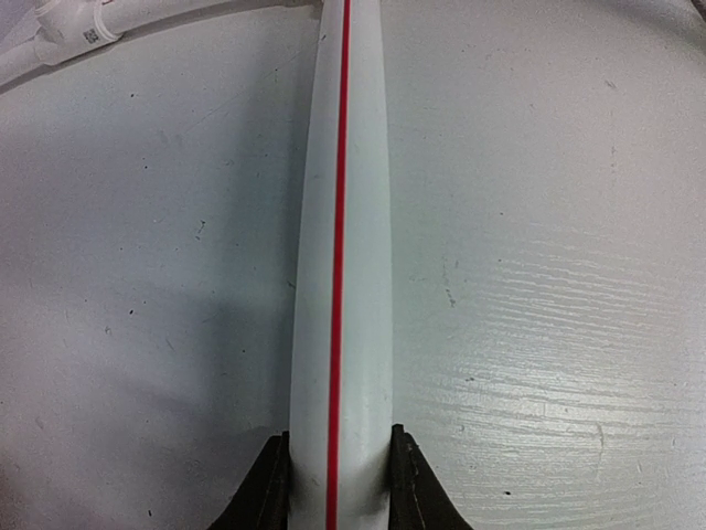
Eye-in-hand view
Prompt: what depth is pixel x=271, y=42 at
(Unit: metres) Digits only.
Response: 0.159

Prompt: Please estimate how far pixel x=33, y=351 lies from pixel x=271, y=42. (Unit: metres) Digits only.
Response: 0.177

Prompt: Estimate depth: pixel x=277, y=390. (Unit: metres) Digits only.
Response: 0.104

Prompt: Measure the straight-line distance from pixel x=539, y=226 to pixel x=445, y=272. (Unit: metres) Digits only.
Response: 0.037

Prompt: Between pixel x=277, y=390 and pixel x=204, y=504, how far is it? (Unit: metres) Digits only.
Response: 0.045

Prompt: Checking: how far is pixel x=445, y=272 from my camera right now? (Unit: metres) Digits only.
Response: 0.111

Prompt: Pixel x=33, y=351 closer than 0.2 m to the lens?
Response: yes

